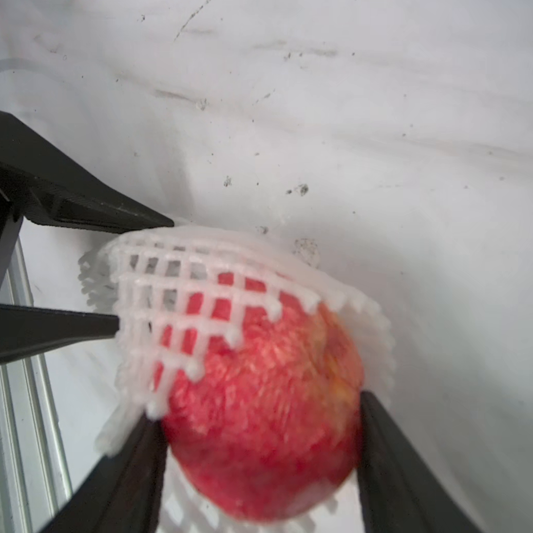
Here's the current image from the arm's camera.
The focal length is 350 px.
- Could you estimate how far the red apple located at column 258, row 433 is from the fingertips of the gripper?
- 2.3 centimeters
